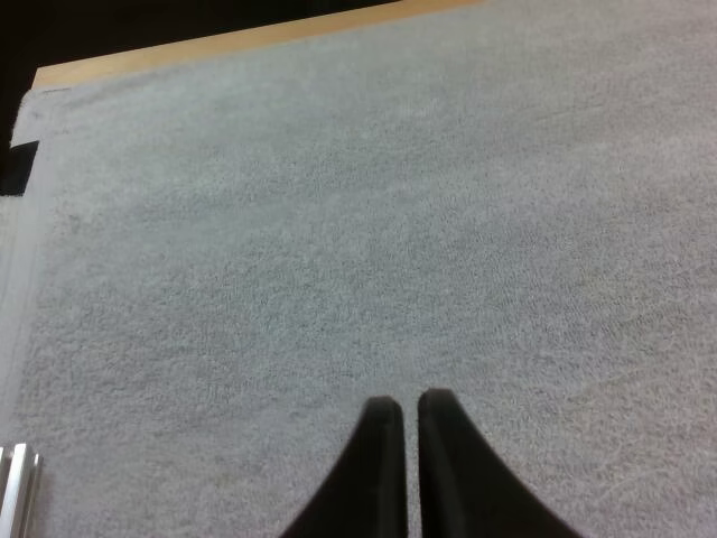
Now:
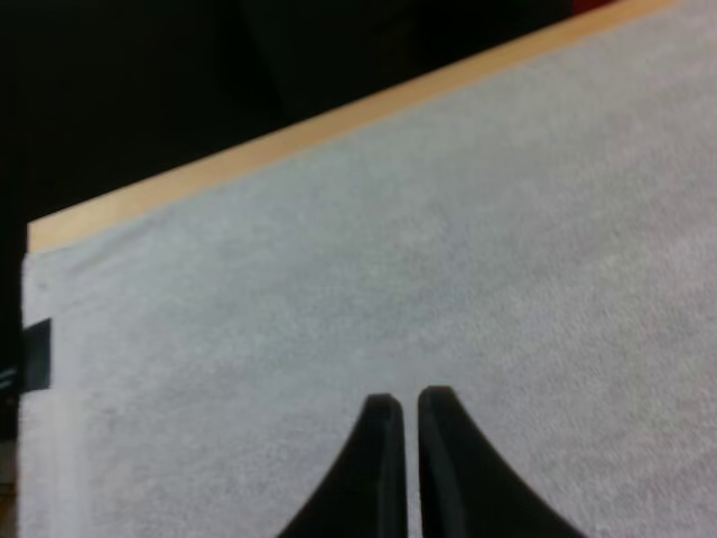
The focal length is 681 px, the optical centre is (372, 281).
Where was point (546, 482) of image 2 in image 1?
[499, 313]
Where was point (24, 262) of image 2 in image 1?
[25, 96]
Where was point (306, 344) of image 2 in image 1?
[284, 185]
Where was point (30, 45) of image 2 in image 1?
out of view
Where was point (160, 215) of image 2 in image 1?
[165, 72]
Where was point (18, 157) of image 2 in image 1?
[39, 21]
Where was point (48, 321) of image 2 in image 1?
[36, 142]
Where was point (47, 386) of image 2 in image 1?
[20, 193]
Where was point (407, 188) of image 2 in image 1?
[412, 74]
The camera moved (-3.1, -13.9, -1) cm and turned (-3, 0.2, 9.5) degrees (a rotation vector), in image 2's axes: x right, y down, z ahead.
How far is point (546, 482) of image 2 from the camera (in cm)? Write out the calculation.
In image 1: (499, 313)
Lens distortion: small
Without the rotation = (499, 313) rotated by (3, -0.2, -9.5) degrees = (497, 256)
Parallax in y = 256 - 482 = -226 px
Pixels from centre = 256 - 281 = -25 px
Depth = (focal length * move down - pixels from centre * move ahead) / parallax = (681 * (-13.9) - (-25) * (-1)) / (-226) = (-9465.9 - 25) / (-226) = -9490.9 / (-226) = 42.0 cm
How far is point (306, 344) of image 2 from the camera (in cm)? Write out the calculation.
In image 1: (284, 185)
Lens distortion: small
Without the rotation = (284, 185) rotated by (3, -0.2, -9.5) degrees = (263, 165)
Parallax in y = 165 - 344 = -179 px
Pixels from centre = 165 - 281 = -116 px
Depth = (focal length * move down - pixels from centre * move ahead) / parallax = (681 * (-13.9) - (-116) * (-1)) / (-179) = (-9465.9 - 116) / (-179) = -9581.9 / (-179) = 53.5 cm
